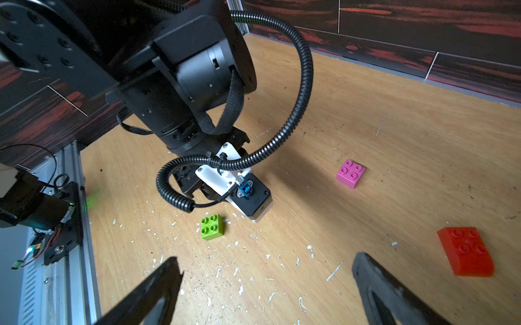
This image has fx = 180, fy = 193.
Q: Would the pink studded plastic brick at pixel [350, 174] sit on the left once the photo is rotated through 180 degrees?
A: Yes.
Q: In 'from the camera, the lime green lego brick at pixel [212, 228] is on the ___ of the red studded plastic brick at pixel [465, 249]', which option is correct, left or right?
A: Left.
Q: Taking x as the pixel column, increasing rightward, which object would argmin over x return: the red studded plastic brick at pixel [465, 249] or the lime green lego brick at pixel [212, 228]?
A: The lime green lego brick.
Q: Moving straight at a fixed speed, which of the lime green lego brick at pixel [212, 228] or the red studded plastic brick at pixel [465, 249] would take the camera more seconds to touch?
A: The lime green lego brick.
Q: If two balls were rolled at equal speed straight from the camera, one to the lime green lego brick at pixel [212, 228] and one to the red studded plastic brick at pixel [465, 249], which object would be hit first, the lime green lego brick at pixel [212, 228] or the red studded plastic brick at pixel [465, 249]?
A: The red studded plastic brick.
